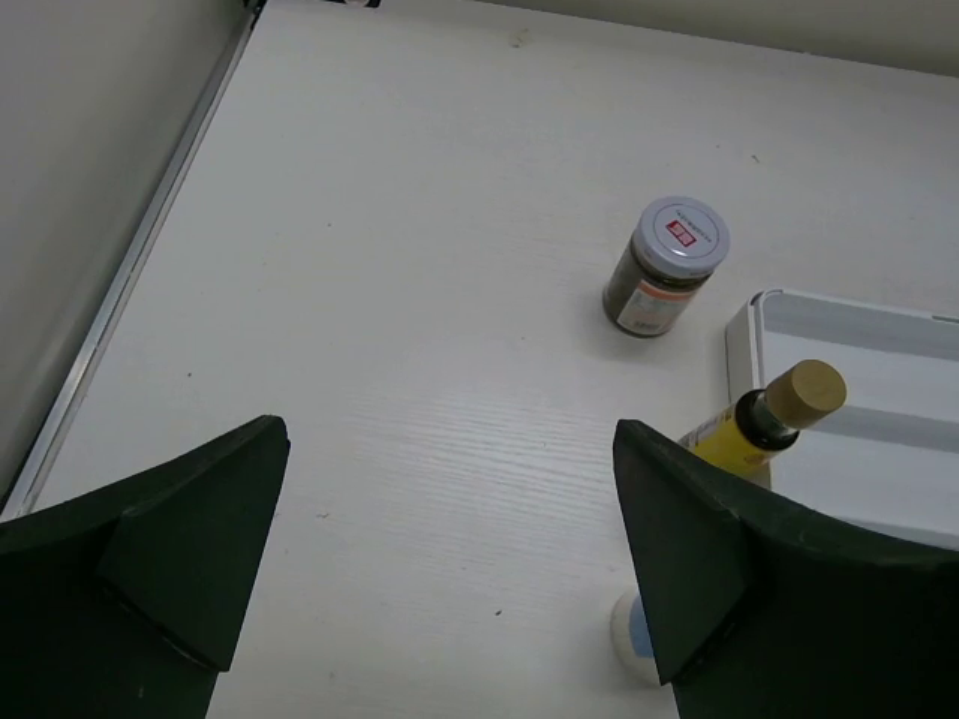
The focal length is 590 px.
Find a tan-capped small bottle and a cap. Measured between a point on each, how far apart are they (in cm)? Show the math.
Tan-capped small bottle: pixel (760, 426), depth ≈ 31.2 cm
Cap: pixel (681, 235), depth ≈ 38.7 cm
Offset across the image ≈ 11.9 cm
Depth offset = 38.7 − 31.2 = 7.5 cm
Straight-line distance = √(offset across the image² + depth offset²) = √(11.9² + 7.5²) = 14.1 cm
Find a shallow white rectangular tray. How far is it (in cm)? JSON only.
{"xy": [877, 465], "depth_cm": 42.3}
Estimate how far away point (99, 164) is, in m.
0.474
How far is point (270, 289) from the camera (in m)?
0.459
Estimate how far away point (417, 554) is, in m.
0.383
